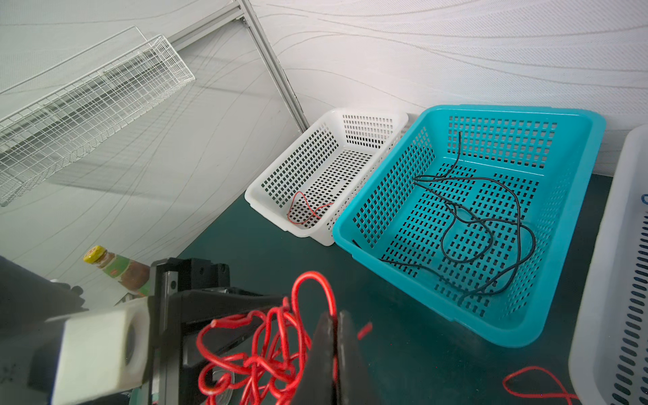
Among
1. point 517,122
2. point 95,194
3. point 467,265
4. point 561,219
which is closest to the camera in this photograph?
point 561,219

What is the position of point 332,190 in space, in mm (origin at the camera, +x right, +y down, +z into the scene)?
(-6, -11, 582)

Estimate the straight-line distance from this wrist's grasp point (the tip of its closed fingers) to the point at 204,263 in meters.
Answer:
0.16

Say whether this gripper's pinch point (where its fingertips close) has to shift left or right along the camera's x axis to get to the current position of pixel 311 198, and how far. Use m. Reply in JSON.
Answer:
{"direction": "left", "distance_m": 0.061}

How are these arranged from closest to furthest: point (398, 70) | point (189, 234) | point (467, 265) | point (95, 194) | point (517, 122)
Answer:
point (467, 265) → point (517, 122) → point (398, 70) → point (95, 194) → point (189, 234)

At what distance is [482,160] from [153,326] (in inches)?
21.26

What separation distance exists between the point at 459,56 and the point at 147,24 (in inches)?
27.00

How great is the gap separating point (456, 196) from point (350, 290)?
0.26 meters

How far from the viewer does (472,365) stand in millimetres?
280

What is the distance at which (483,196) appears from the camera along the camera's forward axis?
0.42m

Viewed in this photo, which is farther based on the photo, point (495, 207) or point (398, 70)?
point (398, 70)

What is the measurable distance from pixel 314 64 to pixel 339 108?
0.14 m

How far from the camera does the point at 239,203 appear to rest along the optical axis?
2.370ft

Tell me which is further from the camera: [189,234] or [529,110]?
[189,234]

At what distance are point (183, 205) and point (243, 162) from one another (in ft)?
0.71

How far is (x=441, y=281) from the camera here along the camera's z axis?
0.35 metres

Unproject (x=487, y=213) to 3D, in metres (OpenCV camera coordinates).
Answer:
(0.264, 0.029, 0.395)

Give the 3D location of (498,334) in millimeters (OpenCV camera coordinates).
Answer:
(148, 118, 206)

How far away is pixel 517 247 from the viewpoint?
342mm

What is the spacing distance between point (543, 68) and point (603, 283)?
0.30 m

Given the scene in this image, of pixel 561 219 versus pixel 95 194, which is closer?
pixel 561 219

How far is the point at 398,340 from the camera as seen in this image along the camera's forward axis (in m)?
0.33

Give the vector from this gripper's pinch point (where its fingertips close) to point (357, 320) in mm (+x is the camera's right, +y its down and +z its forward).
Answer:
(36, 137, 271)

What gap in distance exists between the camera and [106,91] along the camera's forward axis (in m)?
0.49

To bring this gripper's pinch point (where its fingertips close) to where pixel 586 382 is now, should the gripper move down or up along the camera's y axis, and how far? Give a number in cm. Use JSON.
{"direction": "down", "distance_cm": 8.2}

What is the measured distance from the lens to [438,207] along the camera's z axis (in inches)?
17.27

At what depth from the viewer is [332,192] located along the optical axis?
22.81 inches
